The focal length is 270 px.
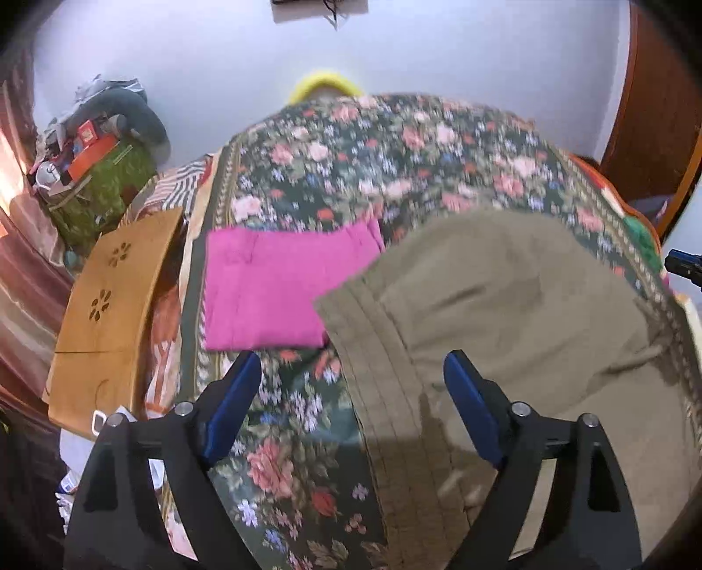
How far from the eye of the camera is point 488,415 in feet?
0.219

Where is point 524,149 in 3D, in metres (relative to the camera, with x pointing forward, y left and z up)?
(0.413, -0.347, 0.268)

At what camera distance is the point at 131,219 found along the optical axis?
1.884 ft

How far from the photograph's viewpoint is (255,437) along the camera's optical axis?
22.8cm

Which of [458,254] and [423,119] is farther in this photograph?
[423,119]

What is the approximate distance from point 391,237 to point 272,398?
237 millimetres

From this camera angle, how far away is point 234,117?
3.550ft

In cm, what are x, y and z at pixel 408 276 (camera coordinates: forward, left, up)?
(22.6, -4.8, 0.5)

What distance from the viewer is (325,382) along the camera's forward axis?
208 millimetres

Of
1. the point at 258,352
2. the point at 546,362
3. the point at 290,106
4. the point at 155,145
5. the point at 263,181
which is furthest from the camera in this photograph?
the point at 155,145

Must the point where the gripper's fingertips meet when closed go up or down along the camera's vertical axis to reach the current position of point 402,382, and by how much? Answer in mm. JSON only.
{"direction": "down", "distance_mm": 35}

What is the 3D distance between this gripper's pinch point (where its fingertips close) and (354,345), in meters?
0.078

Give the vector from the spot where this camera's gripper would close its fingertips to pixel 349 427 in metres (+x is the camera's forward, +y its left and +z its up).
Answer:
(0.046, 0.002, -0.071)

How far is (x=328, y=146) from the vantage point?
47.7 cm

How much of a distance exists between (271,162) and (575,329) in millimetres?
521

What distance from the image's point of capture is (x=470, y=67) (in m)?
0.973

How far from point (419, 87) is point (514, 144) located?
0.976m

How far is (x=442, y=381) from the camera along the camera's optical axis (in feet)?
0.552

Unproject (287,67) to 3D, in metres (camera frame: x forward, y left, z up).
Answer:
(0.932, 0.303, 1.003)

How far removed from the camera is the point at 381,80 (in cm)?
104.9

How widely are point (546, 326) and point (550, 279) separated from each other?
0.059 m

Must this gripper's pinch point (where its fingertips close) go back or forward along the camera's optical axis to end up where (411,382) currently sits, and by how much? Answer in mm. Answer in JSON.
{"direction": "forward", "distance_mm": 44}

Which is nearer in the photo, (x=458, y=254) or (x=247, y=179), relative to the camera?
(x=458, y=254)

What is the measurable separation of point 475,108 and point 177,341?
2.577 feet

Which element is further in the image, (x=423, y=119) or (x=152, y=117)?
(x=152, y=117)

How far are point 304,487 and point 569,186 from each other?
580 millimetres

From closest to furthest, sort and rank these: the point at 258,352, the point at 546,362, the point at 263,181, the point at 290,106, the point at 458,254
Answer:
the point at 546,362
the point at 458,254
the point at 258,352
the point at 263,181
the point at 290,106
